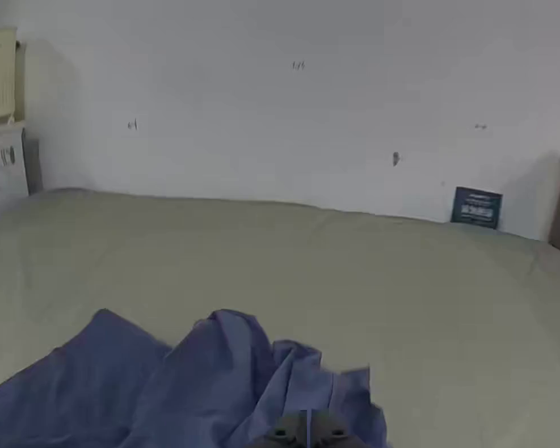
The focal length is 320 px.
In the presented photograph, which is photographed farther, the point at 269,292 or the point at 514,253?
the point at 514,253

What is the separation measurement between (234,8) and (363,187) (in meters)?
0.764

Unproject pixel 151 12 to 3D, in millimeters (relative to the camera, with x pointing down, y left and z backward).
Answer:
(-806, 493, -1008)

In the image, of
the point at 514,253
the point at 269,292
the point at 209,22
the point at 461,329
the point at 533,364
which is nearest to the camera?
the point at 533,364

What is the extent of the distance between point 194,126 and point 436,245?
880 mm

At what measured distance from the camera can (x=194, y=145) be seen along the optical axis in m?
1.127

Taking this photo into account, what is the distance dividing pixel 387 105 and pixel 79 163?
126.3 cm

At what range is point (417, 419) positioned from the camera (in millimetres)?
267

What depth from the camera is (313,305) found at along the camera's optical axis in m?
0.475

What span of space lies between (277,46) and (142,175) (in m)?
0.690

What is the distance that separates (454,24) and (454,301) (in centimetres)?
89.5

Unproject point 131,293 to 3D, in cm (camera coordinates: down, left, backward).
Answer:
(10.5, 24.4, -48.4)

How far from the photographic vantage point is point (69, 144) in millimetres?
1247

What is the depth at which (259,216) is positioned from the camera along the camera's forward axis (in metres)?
0.903

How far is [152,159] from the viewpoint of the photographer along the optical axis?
1.177 metres

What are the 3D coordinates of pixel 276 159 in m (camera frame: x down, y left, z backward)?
(-0.218, 0.013, -1.081)

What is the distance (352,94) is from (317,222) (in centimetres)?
44.0

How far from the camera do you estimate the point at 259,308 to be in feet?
1.523

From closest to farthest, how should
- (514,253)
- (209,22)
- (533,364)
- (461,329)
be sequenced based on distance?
1. (533,364)
2. (461,329)
3. (514,253)
4. (209,22)

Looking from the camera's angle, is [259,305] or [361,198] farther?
[361,198]

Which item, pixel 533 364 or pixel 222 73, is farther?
pixel 222 73

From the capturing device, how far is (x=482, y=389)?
29.4cm

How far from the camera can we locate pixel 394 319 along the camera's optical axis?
44.0 cm
